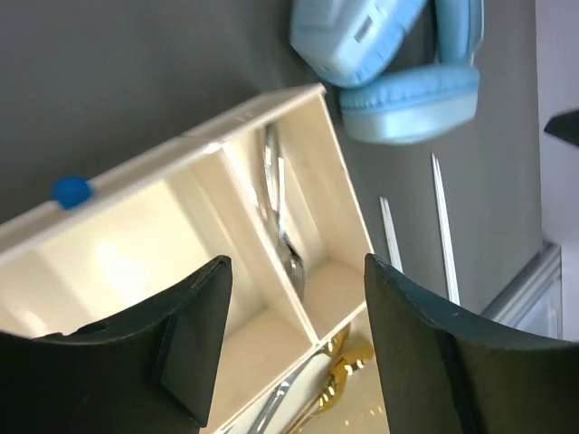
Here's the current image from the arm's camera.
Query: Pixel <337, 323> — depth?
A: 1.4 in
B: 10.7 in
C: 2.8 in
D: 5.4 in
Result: B
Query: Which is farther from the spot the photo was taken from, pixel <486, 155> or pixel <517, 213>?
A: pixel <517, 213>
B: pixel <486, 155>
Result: A
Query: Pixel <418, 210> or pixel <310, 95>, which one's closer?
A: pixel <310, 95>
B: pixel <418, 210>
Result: A
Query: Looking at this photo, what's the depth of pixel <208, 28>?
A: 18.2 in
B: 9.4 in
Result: B
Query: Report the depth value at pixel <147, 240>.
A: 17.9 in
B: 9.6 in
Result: B
